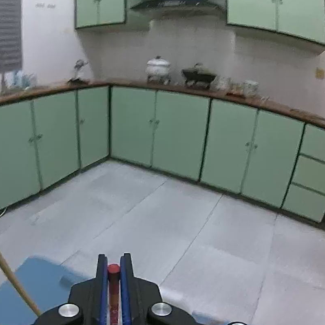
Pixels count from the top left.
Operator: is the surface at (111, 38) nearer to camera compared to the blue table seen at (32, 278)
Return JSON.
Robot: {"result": false}
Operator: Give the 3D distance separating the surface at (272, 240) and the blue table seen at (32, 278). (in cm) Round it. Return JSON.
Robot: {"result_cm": 153}
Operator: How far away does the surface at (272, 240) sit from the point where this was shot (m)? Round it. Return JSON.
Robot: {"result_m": 1.54}
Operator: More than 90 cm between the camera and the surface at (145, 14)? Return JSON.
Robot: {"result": true}
